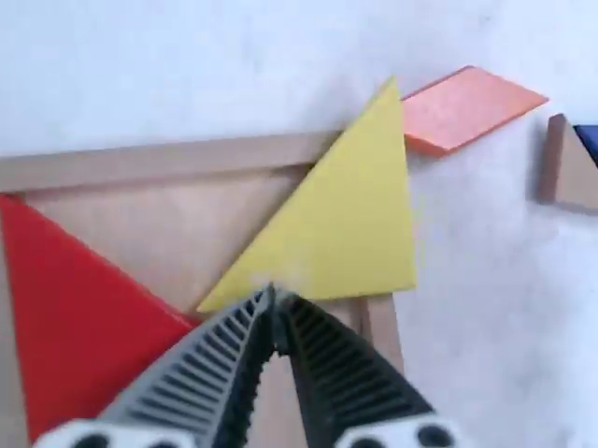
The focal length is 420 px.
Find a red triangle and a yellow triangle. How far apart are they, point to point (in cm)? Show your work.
Red triangle: pixel (90, 327), depth ≈ 11.9 cm
Yellow triangle: pixel (337, 242), depth ≈ 13.0 cm
Gap in the image plane ≈ 7.5 cm
Depth gap = 13.0 − 11.9 = 1.1 cm
Straight-line distance = √(gap in the image plane² + depth gap²) = √(7.5² + 1.1²) = 7.6 cm
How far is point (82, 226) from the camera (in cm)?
12.6
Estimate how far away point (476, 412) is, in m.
0.152
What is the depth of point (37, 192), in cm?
12.2
